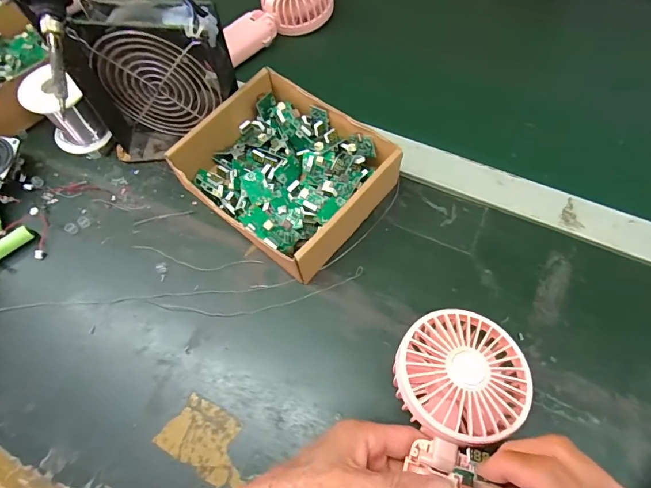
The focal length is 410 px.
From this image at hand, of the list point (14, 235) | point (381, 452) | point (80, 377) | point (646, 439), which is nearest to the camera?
point (381, 452)

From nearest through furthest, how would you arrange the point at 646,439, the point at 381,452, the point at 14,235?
the point at 381,452 < the point at 646,439 < the point at 14,235

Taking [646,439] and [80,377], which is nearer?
[646,439]

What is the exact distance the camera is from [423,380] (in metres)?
0.27

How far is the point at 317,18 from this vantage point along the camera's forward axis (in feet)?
1.63

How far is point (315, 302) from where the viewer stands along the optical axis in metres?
0.35

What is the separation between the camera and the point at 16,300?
374 mm

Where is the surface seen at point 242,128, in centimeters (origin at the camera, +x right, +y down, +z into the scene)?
(-8.3, -11.6, 41.2)

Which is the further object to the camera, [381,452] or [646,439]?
[646,439]

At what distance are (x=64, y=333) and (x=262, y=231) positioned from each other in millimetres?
192

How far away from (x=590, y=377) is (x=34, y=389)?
1.445 feet

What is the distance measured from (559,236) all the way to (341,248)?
19.2 centimetres

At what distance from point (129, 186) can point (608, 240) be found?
450mm

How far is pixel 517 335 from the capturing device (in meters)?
0.33

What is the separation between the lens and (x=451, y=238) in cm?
36.9

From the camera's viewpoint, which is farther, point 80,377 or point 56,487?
point 80,377

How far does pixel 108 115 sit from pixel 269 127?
0.16m

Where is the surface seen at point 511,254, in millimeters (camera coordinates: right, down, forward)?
(161, 9, 356)

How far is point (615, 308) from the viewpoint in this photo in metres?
0.34

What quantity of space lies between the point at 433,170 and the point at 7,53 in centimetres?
49.7

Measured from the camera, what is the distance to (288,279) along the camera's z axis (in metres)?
0.36

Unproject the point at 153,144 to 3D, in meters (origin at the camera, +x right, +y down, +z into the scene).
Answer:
(-0.179, -0.104, 0.430)

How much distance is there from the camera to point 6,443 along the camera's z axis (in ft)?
1.03
